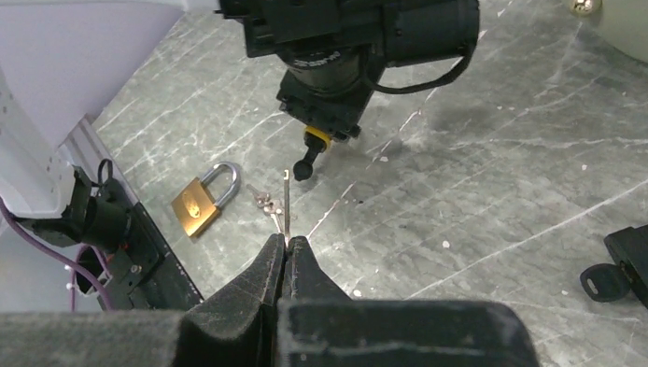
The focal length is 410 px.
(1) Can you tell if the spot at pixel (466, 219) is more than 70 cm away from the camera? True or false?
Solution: False.
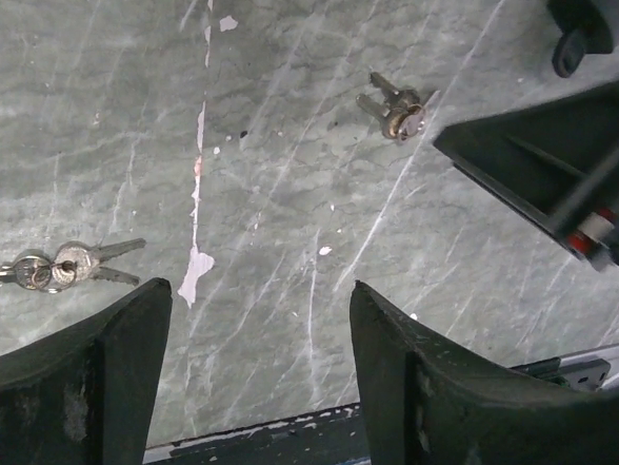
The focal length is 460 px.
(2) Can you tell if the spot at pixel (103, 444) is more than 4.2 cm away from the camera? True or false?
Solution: True.
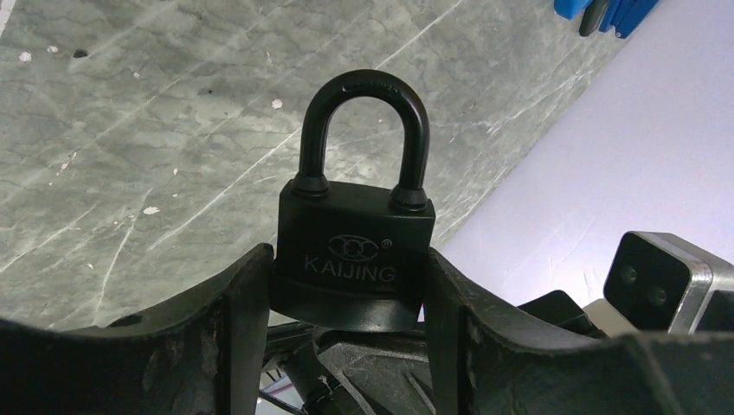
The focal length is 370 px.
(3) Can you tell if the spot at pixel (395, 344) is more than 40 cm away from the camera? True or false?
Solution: False.
